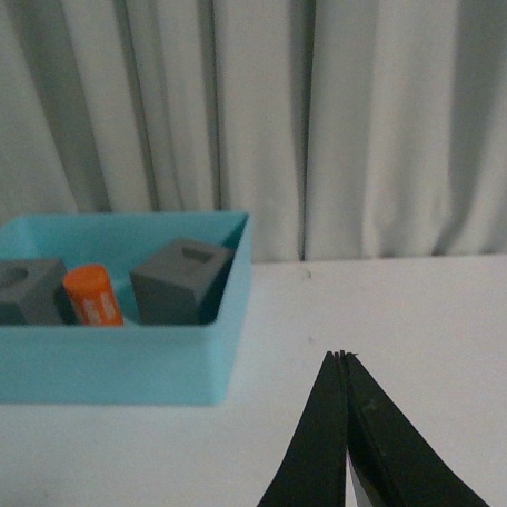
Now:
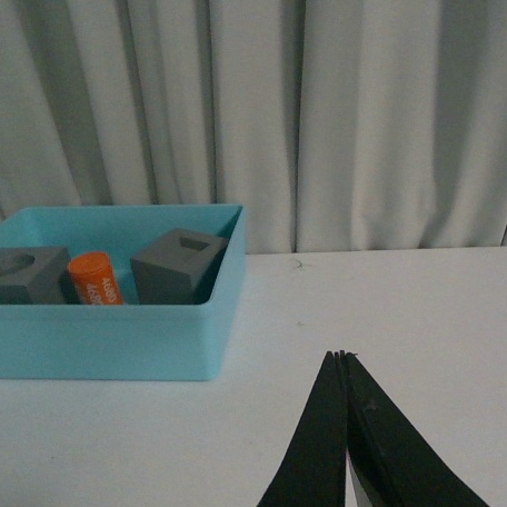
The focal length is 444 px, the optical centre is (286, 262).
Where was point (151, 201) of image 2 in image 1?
[152, 207]
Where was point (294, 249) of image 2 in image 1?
[302, 257]
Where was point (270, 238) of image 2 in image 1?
[277, 246]
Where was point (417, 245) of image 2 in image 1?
[432, 252]
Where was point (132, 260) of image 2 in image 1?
[132, 274]
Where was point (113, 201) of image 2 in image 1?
[112, 207]
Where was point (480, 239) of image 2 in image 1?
[498, 246]
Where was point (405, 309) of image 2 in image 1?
[422, 323]
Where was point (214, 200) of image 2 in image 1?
[218, 206]
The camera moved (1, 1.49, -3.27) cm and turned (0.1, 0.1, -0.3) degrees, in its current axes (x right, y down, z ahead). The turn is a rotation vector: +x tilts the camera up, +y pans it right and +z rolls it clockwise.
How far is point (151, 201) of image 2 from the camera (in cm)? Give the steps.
In image 1: (152, 207)
Lens distortion: small
Without the rotation = (152, 207) rotated by (-0.1, -0.1, 0.3) degrees = (151, 207)
Disparity in y = 207 - 201 = 6 px, too small to triangulate
Depth ~ 64.3 cm
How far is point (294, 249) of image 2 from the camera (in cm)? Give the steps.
In image 1: (302, 257)
Lens distortion: small
Without the rotation = (302, 257) rotated by (-0.1, -0.1, 0.3) degrees = (301, 258)
Disparity in y = 258 - 249 = 9 px, too small to triangulate
Depth ~ 70.3 cm
